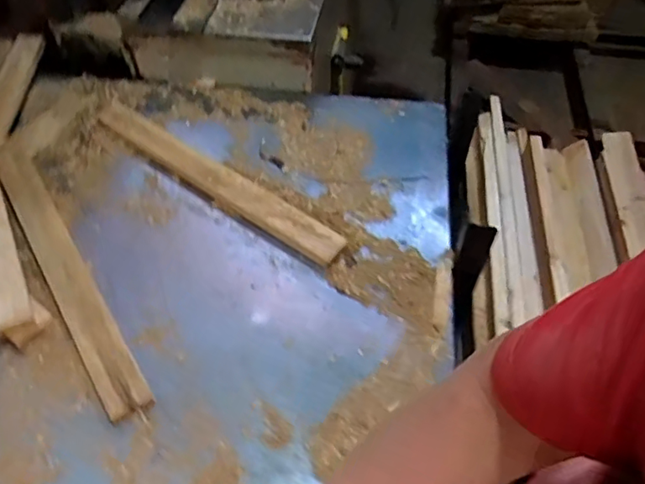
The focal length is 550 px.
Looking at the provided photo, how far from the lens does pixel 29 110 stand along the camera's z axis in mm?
1033

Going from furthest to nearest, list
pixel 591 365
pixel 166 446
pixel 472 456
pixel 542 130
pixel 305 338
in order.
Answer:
pixel 542 130 > pixel 305 338 > pixel 166 446 > pixel 472 456 > pixel 591 365

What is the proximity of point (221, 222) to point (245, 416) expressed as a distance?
0.316 m

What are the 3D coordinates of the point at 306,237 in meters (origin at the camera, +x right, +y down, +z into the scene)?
(-0.022, -0.007, 0.794)

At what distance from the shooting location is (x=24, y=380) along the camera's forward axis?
66.6cm

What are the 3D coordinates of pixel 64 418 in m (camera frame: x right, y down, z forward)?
(-0.292, 0.200, 0.628)

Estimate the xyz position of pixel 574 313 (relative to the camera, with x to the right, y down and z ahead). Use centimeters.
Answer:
(13.7, 3.9, 30.1)

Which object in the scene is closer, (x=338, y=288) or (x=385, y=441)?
(x=385, y=441)

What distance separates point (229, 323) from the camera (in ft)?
2.335

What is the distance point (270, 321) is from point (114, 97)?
60.4cm

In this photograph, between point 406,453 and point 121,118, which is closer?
point 406,453

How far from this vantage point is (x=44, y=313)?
0.701m

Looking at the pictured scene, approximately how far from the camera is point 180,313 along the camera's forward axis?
723 millimetres

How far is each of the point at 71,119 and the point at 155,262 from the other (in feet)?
1.343

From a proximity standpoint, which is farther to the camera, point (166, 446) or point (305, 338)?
point (305, 338)

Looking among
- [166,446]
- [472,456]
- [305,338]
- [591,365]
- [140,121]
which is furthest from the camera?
[140,121]

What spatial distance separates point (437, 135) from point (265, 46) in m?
0.352

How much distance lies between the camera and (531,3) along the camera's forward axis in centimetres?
241.7

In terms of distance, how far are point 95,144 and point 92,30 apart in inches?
12.36

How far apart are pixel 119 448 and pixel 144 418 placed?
3.8 cm

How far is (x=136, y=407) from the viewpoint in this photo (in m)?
0.622

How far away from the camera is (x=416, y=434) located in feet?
1.218

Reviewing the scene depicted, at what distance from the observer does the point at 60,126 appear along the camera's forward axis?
99.9 centimetres
